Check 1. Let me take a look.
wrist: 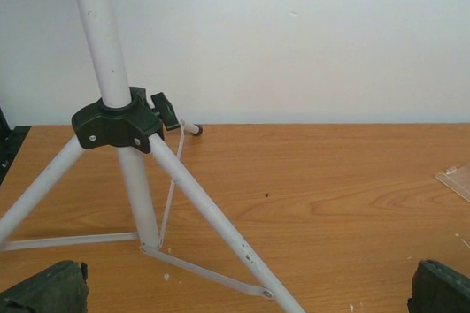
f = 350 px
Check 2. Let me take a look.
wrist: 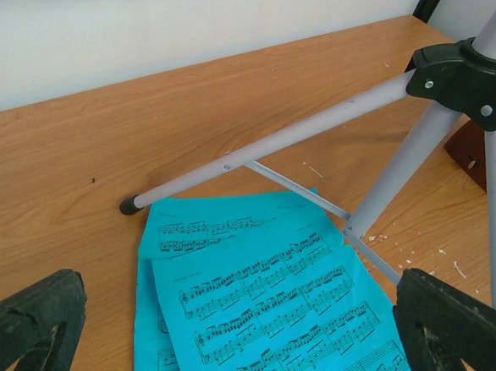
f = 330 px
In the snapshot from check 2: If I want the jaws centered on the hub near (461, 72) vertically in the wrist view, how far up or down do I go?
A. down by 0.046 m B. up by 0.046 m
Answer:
B. up by 0.046 m
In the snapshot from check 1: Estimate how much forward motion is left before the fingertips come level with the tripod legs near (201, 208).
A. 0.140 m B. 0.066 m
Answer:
A. 0.140 m
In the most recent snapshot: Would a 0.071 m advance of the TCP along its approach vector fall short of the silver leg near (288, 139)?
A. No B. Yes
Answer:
B. Yes
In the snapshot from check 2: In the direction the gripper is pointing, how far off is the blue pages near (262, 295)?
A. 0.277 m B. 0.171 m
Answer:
B. 0.171 m
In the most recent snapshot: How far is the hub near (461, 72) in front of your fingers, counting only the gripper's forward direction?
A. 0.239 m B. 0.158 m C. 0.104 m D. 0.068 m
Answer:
C. 0.104 m
